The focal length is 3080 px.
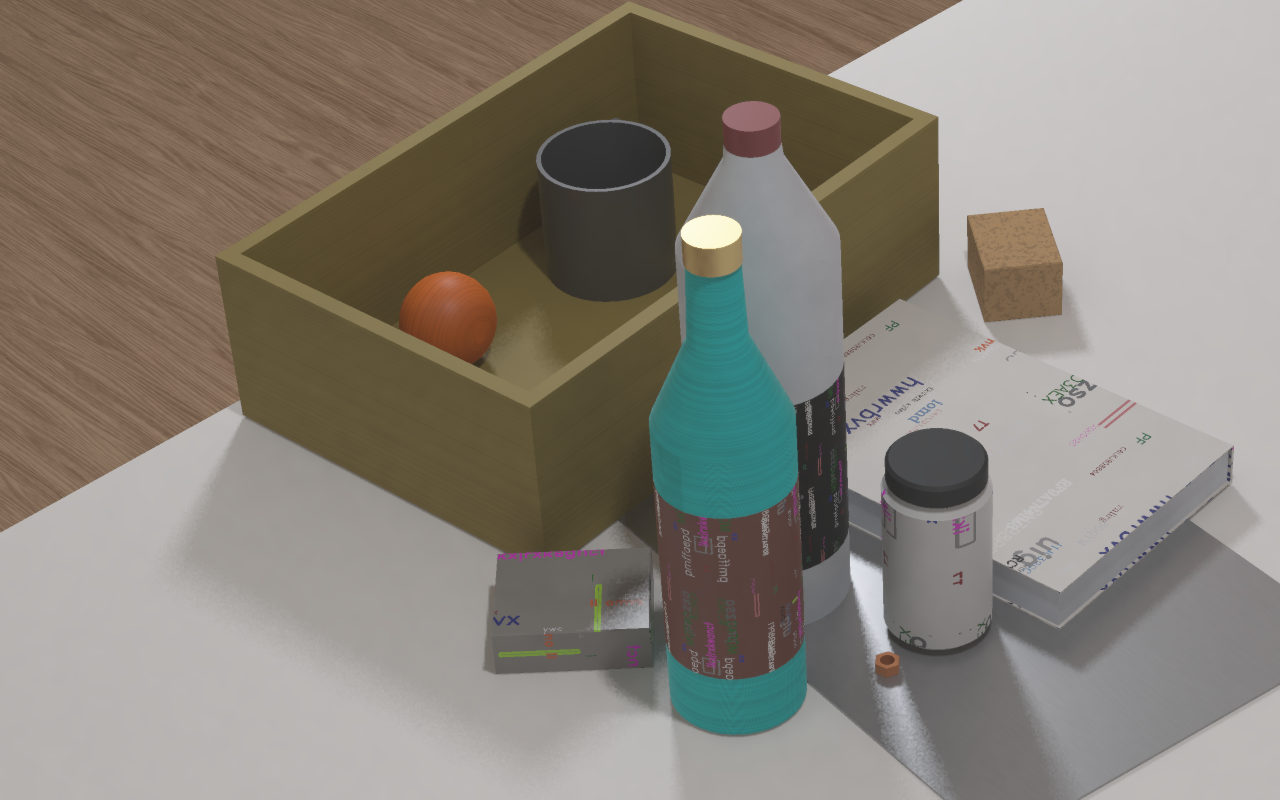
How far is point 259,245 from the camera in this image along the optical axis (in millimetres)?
1875

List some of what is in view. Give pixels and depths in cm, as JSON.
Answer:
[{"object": "mug", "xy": [607, 210], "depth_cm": 196.4}, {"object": "nut", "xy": [887, 660], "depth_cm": 170.7}]

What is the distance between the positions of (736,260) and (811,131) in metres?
0.505

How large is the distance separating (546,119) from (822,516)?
17.92 inches

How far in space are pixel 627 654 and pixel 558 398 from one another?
14.9cm

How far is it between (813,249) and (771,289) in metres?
0.032

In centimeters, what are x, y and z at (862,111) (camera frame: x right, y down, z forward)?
(14.2, -18.4, 196.9)

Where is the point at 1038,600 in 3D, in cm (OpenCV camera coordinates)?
(22.3, 11.2, 172.5)

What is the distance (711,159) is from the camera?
2092 mm

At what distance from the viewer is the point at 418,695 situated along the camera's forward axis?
1.715 m

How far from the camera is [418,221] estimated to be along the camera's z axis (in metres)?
1.982

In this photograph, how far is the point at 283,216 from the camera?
189.6cm

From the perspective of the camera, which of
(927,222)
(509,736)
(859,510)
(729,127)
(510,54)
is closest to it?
(729,127)

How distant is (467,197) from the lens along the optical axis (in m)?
2.012

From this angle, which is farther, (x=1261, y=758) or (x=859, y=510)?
(x=859, y=510)

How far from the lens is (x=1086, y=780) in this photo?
162.5cm

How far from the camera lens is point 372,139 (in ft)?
11.280

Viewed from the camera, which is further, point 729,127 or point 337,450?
point 337,450
